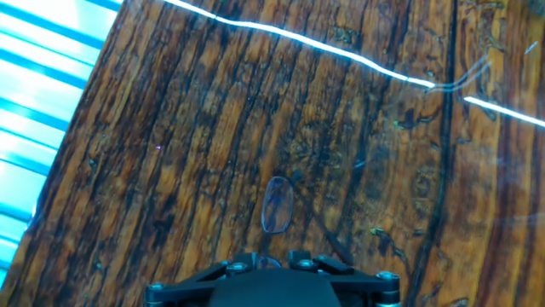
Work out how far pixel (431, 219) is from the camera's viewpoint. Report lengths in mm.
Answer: 360 mm from the camera.
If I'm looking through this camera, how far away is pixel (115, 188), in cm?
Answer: Around 32.7 cm.
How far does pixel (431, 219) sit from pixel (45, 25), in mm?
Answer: Around 395 mm.
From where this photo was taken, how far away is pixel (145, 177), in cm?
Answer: Looks like 33.2 cm.
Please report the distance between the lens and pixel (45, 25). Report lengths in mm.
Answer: Depth: 348 mm.
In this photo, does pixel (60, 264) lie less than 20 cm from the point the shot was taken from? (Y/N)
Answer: N
